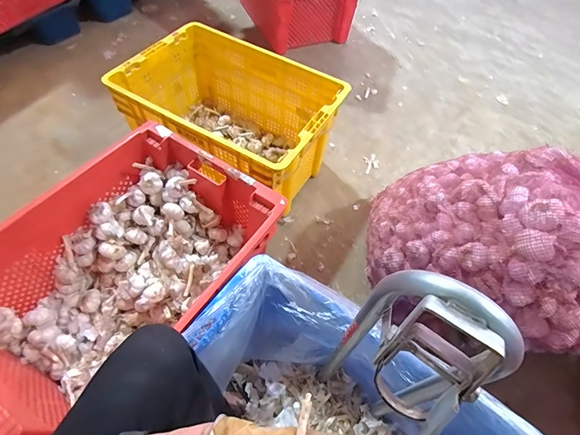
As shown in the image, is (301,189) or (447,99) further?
(447,99)

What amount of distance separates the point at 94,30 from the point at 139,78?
2.713 ft

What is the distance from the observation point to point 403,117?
141.7 cm

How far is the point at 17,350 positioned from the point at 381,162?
1201 millimetres

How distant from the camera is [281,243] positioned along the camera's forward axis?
1038 millimetres

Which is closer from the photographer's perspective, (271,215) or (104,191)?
(271,215)

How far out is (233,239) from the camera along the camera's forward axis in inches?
34.63

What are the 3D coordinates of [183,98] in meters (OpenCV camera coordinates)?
(-0.382, -0.426, 1.209)

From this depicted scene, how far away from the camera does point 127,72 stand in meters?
0.969

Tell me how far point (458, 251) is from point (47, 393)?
2.847 feet

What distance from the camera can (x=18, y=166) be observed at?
1071mm

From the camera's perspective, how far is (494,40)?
1868mm

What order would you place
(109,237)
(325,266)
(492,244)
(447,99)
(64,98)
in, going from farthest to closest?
(447,99) → (64,98) → (325,266) → (109,237) → (492,244)

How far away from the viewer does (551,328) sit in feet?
1.790

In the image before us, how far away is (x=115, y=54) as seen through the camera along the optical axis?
4.944 feet

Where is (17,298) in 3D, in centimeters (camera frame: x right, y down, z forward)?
(-61.9, 18.4, 76.5)

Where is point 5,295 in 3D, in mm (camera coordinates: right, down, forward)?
(-620, 170, 733)

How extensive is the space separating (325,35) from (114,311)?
60.21 inches

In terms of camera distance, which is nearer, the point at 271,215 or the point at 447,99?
the point at 271,215

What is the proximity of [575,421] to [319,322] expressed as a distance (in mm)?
731

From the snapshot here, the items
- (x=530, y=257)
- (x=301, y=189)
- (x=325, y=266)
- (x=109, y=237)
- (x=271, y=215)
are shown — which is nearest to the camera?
(x=530, y=257)

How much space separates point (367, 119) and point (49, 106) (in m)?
1.238

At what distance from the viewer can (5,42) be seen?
1361 mm
